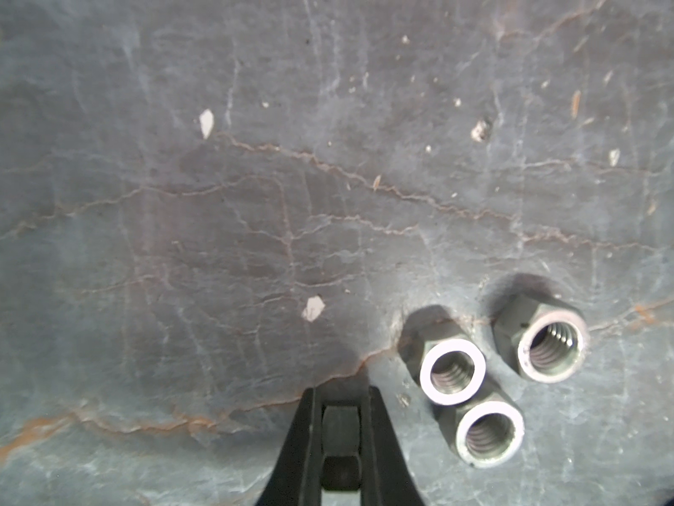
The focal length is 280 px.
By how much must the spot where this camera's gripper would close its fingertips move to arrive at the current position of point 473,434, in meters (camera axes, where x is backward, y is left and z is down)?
(-0.003, -0.046, 0.010)

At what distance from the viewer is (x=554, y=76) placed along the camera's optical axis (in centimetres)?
8.3

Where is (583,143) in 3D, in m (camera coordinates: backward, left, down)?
(-0.087, -0.078, -0.032)

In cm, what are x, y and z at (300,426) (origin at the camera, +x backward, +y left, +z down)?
(-7.5, 0.9, 4.2)

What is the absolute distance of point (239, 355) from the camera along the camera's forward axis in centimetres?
9.4

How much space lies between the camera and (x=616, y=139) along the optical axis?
0.289 ft

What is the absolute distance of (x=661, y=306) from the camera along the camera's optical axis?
0.335 feet

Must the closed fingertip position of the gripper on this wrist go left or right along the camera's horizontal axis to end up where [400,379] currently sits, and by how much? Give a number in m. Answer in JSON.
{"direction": "right", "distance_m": 0.022}

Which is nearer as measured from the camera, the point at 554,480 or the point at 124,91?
the point at 124,91

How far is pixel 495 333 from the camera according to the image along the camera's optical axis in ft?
0.325

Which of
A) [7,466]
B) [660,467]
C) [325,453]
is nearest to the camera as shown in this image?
[325,453]

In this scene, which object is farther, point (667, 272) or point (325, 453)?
point (667, 272)

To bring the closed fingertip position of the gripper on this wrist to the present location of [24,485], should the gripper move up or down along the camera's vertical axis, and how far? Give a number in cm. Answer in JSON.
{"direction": "down", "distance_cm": 2.4}

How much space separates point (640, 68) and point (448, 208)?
7.0 cm

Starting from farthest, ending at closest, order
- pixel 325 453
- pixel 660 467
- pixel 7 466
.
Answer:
pixel 660 467 → pixel 7 466 → pixel 325 453

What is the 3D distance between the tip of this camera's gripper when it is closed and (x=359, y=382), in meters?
0.011

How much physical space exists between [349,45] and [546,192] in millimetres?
75

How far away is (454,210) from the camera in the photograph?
8.9 centimetres

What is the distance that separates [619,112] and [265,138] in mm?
110

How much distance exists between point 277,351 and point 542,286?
0.093 meters

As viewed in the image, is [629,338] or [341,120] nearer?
[341,120]

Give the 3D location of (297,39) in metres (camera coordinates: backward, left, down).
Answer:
(-0.076, 0.011, -0.055)

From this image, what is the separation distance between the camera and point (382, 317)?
0.311 feet

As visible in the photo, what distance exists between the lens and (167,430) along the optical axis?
0.320 ft

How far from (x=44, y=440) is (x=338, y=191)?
0.122 m

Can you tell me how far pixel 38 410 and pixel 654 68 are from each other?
21.8 cm

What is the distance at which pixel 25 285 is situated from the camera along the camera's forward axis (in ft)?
0.276
